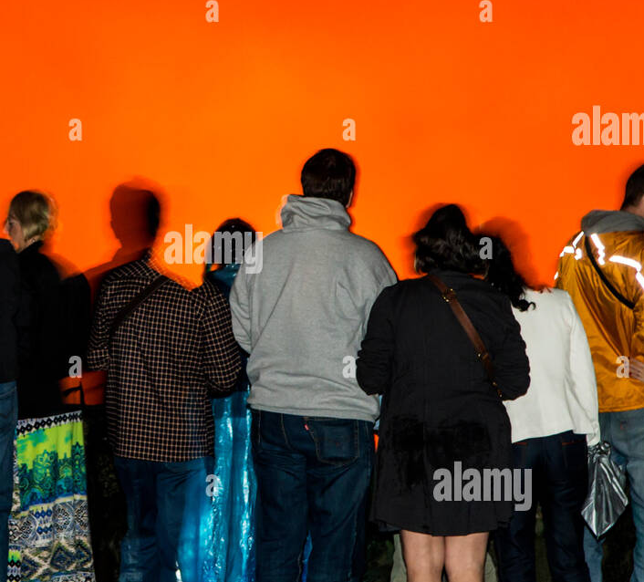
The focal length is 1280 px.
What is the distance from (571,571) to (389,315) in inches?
41.1

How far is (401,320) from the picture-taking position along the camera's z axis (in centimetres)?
365

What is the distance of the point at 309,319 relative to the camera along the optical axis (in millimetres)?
3827

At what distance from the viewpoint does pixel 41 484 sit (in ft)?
15.4

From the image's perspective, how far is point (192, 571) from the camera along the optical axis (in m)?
4.76

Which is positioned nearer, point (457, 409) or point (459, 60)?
point (457, 409)

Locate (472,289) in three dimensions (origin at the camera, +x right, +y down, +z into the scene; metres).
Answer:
(0.43, 0.00, 3.66)

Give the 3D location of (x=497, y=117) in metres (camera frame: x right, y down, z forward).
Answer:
(0.81, -0.80, 5.97)

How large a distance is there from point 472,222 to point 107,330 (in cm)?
236

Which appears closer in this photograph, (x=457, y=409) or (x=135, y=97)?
(x=457, y=409)

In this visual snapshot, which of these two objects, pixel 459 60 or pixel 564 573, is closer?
pixel 564 573

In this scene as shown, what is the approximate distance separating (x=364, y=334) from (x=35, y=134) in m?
2.56

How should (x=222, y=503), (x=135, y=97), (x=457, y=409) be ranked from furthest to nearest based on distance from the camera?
(x=135, y=97), (x=222, y=503), (x=457, y=409)

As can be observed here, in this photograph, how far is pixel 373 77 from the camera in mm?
5945

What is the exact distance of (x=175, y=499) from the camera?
400 cm

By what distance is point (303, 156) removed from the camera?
5991mm

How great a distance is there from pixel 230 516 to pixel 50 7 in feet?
8.38

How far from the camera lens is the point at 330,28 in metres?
5.94

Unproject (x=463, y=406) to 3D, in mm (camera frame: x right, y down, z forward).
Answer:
(396, 324, 3629)

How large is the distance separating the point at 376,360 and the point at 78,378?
1738 millimetres

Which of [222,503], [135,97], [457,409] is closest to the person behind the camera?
[457,409]

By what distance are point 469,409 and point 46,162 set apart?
2899mm

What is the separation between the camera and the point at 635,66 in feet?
19.7
